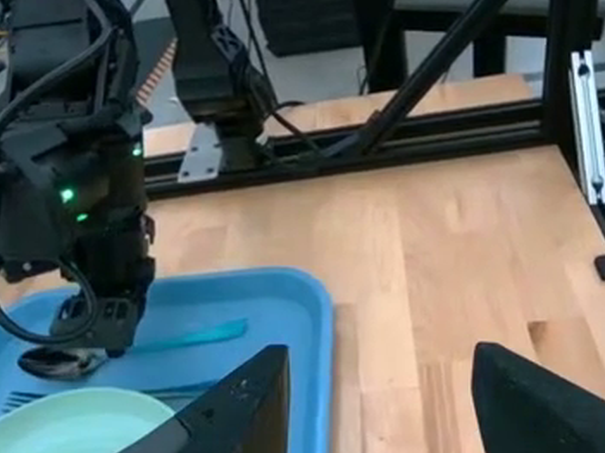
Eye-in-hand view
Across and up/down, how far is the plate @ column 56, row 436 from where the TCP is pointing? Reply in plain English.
Depth aside, aligning with the plate needs a move of 23.1 cm to the left and 21.6 cm down.
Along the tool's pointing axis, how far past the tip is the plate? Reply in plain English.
Projected onto the approach axis, the distance from the fingertips to the plate comes to 27.7 cm.
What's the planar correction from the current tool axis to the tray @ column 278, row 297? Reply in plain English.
The alignment correction needed for the tray @ column 278, row 297 in gripper coordinates is 6.0 cm to the left and 14.1 cm down.
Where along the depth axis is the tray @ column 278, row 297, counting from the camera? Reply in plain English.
Relative to the camera, the tray sits at a depth of 52.5 cm.
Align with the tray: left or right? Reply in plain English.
The tray is positioned to the gripper's left.
